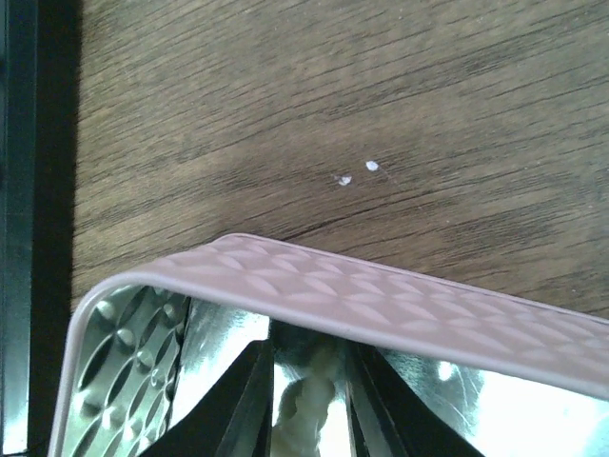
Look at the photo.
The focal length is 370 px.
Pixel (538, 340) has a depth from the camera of 6.1 centimetres.
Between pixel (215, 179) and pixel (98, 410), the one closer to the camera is pixel (98, 410).
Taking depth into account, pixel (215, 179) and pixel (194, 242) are 1.9 centimetres apart.
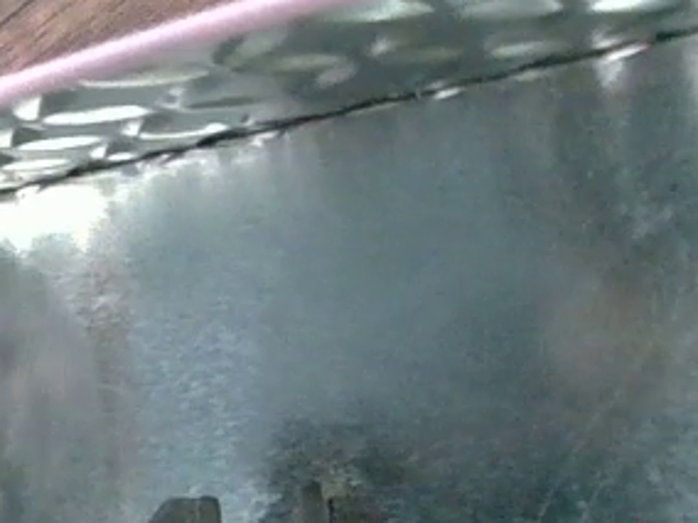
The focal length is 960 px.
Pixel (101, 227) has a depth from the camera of 11.3 centimetres.
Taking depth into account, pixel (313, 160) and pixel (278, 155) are 0.4 centimetres apart.
